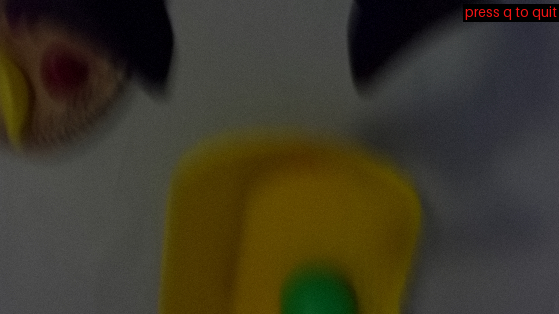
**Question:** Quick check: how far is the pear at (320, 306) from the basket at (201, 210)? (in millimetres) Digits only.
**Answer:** 138

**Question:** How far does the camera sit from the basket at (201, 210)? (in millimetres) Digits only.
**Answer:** 341

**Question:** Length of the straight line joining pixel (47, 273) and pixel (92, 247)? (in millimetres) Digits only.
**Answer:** 88

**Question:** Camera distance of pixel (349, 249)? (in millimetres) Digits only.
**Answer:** 382

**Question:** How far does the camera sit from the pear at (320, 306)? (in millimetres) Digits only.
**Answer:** 333

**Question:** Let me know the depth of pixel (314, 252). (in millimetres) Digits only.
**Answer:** 390

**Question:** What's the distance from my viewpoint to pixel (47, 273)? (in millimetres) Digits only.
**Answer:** 426

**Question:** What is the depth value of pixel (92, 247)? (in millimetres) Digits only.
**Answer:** 419

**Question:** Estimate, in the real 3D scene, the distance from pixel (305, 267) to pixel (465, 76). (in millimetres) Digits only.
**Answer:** 260

